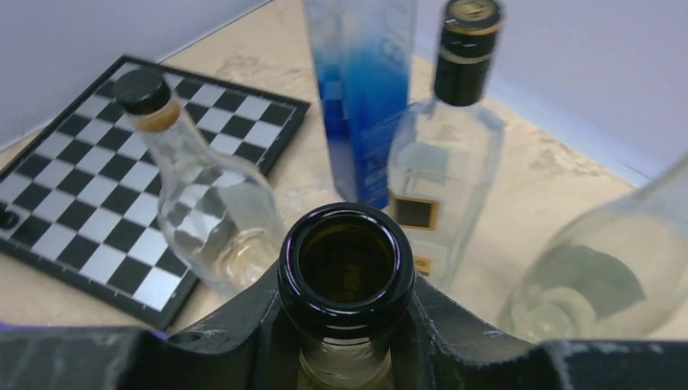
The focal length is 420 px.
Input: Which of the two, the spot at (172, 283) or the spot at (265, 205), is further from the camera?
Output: the spot at (172, 283)
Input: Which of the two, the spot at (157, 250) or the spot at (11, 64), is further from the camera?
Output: the spot at (11, 64)
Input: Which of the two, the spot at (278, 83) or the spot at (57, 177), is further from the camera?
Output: the spot at (278, 83)
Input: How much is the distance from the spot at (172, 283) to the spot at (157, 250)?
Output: 4.4 cm
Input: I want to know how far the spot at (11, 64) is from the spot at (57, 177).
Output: 19.4 cm
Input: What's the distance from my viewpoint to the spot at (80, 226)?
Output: 45.7 cm
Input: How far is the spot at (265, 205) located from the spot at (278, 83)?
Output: 32.2 cm
